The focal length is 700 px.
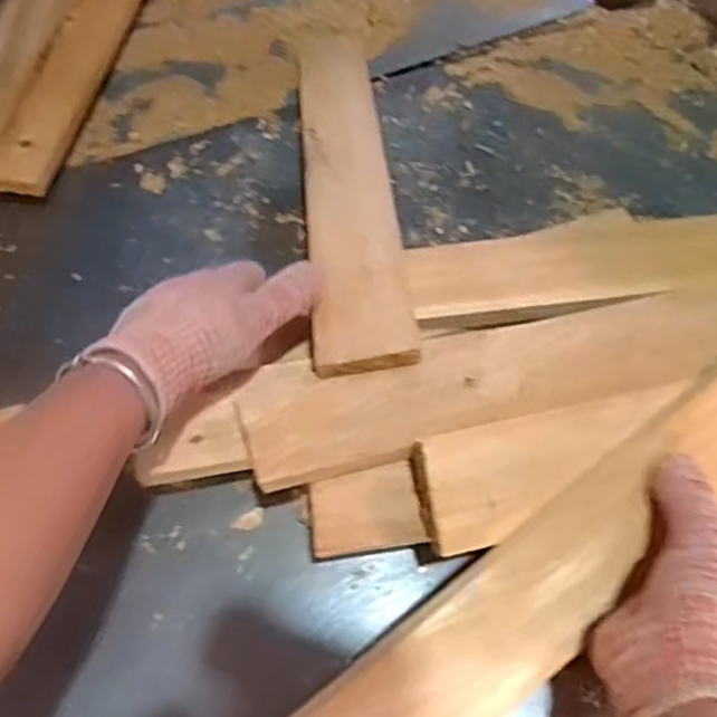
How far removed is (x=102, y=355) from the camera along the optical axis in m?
0.382

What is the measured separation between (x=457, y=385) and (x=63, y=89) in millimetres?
519

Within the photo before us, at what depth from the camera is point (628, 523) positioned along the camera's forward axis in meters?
0.393

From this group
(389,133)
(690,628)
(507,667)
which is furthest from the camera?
(389,133)

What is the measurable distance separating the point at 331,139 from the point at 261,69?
0.198 m

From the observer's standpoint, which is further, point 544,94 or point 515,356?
point 544,94

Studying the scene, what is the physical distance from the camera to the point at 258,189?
65.9cm

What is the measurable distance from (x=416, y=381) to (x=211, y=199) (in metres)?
0.316

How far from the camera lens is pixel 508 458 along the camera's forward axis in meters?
0.411

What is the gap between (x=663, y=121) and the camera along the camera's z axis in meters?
0.694

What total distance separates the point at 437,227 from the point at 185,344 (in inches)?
12.29

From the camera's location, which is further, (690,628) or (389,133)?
(389,133)

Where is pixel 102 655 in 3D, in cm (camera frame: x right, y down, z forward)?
(-16.6, 19.2, 45.2)

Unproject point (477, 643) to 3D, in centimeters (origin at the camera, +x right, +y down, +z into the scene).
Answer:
(6.4, 15.5, 37.8)

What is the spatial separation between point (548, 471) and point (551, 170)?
1.179 ft

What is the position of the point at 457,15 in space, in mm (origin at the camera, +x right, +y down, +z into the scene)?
(112, -391, 793)

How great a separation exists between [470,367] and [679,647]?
0.198m

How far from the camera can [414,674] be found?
37.4 cm

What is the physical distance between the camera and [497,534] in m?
0.403

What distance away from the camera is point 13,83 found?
2.397 ft

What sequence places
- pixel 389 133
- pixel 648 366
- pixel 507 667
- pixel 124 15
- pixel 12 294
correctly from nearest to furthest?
1. pixel 507 667
2. pixel 648 366
3. pixel 12 294
4. pixel 389 133
5. pixel 124 15

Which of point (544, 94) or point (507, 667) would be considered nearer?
point (507, 667)

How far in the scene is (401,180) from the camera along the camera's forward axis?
0.662 metres
